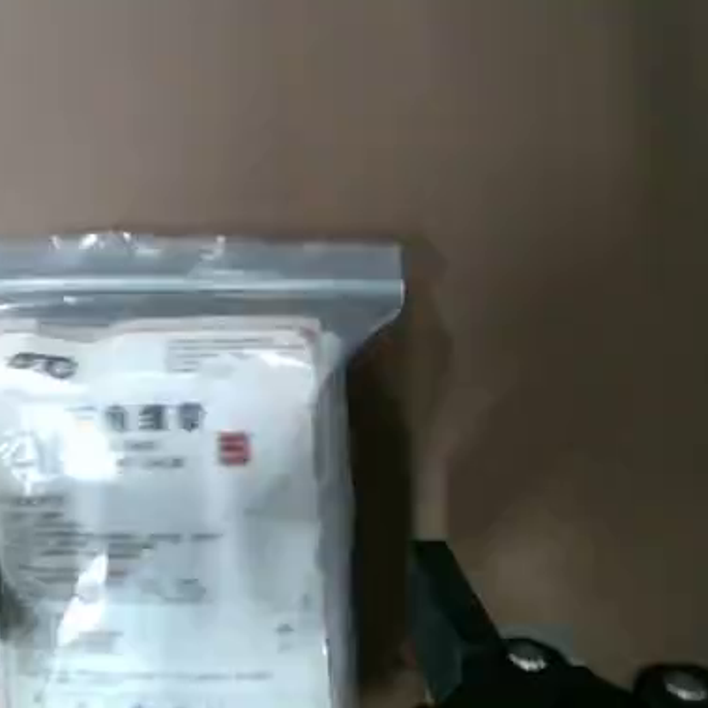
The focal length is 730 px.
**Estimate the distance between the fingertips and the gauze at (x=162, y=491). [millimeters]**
33 millimeters

